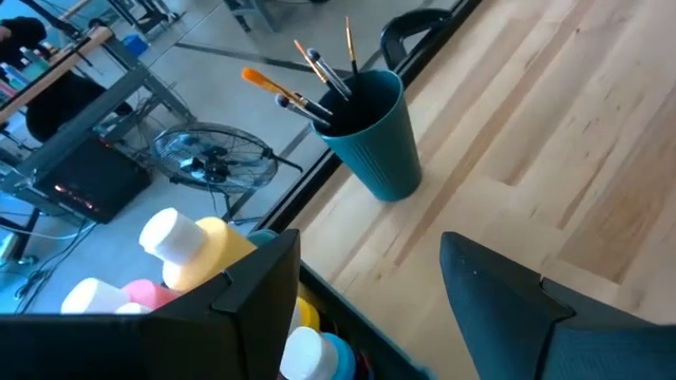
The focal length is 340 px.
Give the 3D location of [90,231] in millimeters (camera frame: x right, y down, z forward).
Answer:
(-1836, 288, 2490)

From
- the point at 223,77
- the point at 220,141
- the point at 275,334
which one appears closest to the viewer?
the point at 275,334

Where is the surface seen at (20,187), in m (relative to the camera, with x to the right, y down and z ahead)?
(-2.074, -0.034, 2.197)

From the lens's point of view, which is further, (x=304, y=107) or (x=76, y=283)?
(x=76, y=283)

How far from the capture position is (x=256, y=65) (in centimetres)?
290.8

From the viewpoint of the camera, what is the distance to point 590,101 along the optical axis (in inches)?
12.04

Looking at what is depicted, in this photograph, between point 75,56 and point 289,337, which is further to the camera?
point 75,56

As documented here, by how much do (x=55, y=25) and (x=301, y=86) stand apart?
70.36 inches

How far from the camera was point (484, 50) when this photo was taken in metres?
0.413

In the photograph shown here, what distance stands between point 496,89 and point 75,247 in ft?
9.786

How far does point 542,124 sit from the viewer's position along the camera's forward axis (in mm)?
315

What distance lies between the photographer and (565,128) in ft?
0.989

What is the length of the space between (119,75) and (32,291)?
1735 mm

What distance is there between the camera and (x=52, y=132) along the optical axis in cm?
248.6

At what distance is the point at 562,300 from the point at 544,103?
1.063 ft

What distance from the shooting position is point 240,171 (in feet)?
5.139

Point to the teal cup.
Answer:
[372,131]

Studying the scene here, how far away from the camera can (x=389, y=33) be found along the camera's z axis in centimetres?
46.1
